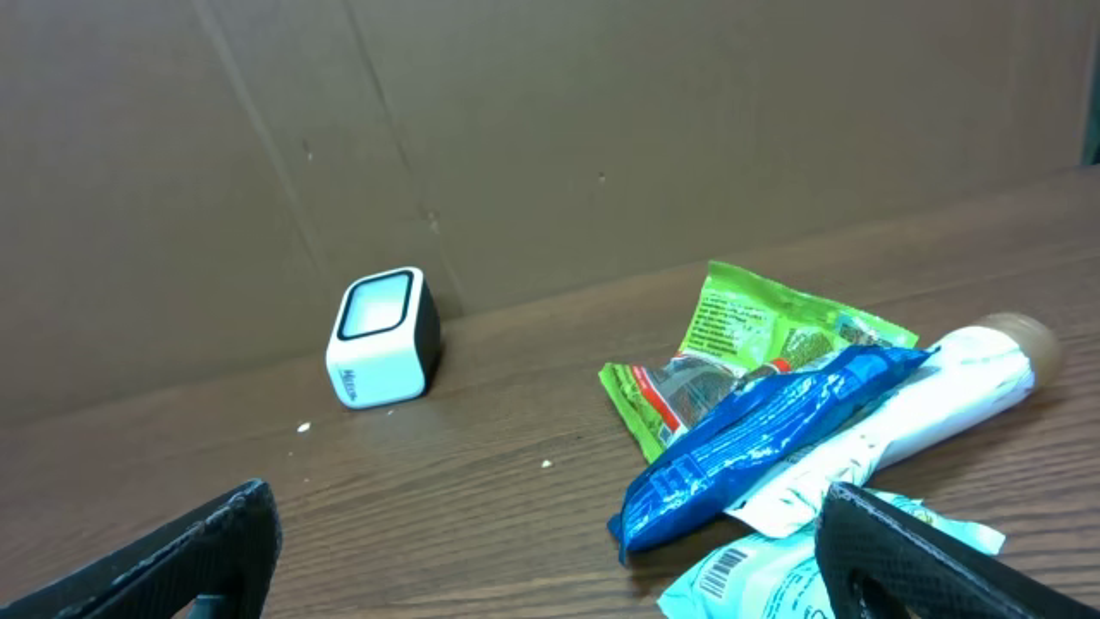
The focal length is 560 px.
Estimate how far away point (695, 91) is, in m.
0.539
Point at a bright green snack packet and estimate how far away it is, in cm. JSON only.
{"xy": [765, 327], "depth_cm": 38.5}
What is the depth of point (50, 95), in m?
0.579
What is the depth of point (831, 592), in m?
0.091
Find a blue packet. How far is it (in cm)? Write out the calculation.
Position in the image: (769, 420)
Opposite edges: (730, 394), (777, 460)
Size in the image = √((777 − 730)² + (460 − 394)²) = 81 px
Physical size ≈ 4.4 cm
Depth = focal length × physical size / size in the image = 560 × 4.4 / 81 = 30.4 cm
